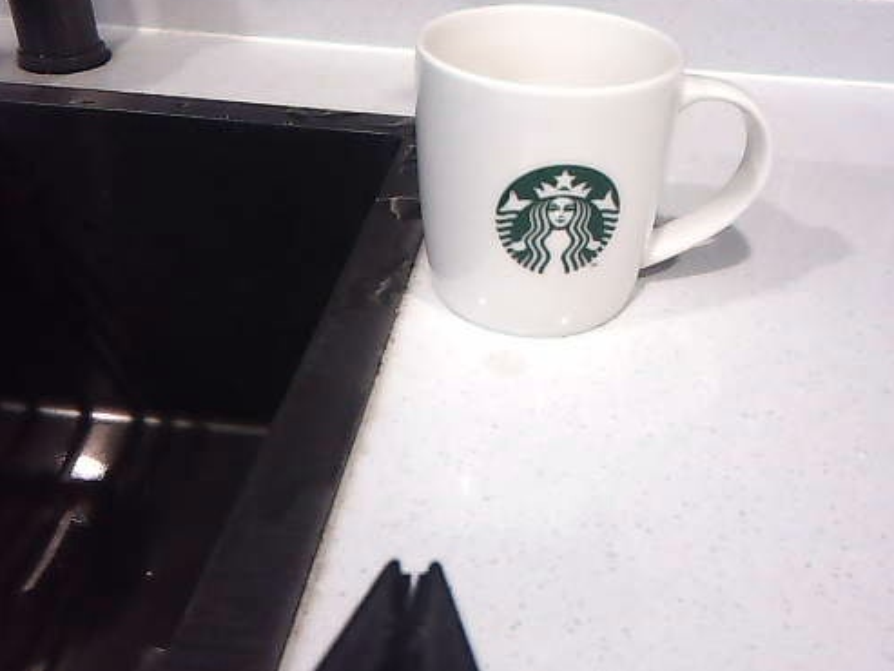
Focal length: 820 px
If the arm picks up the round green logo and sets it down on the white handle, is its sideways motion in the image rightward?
Yes

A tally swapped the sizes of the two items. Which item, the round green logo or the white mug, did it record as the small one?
The white mug

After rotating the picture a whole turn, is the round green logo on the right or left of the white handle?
Left

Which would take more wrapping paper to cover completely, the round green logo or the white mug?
The white mug

